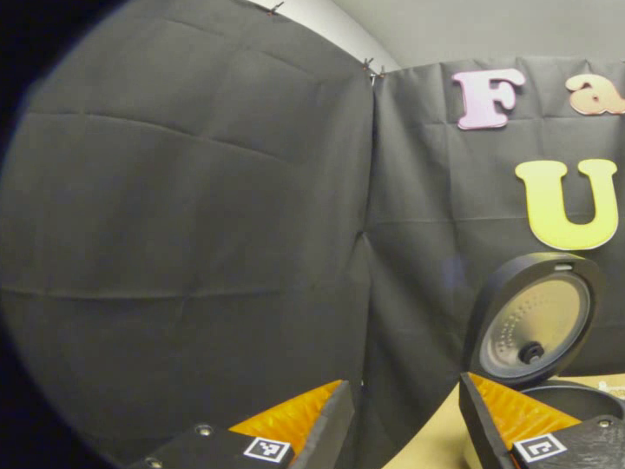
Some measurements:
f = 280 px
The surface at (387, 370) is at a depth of 88.9 cm.
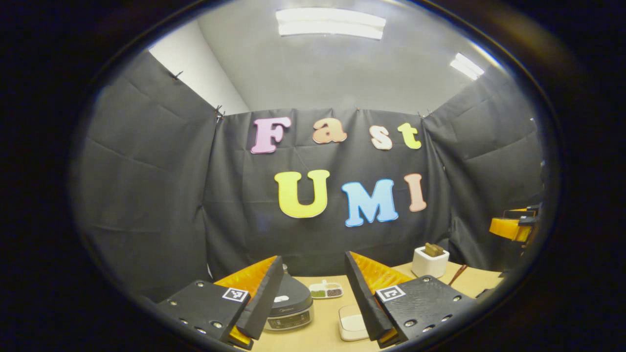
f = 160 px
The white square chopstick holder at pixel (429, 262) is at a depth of 43.7 cm.
